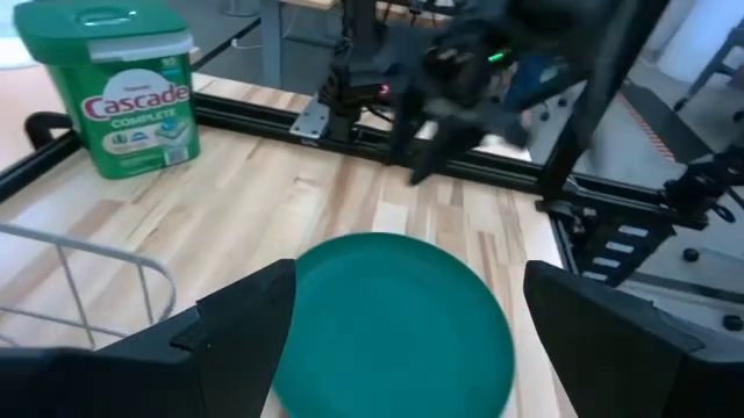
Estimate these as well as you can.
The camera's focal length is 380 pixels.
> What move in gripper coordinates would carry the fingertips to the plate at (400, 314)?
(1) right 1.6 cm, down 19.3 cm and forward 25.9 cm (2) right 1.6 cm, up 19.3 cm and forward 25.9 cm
(1) right 1.6 cm, down 19.3 cm and forward 25.9 cm
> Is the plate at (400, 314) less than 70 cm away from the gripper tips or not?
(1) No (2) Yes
(2) Yes
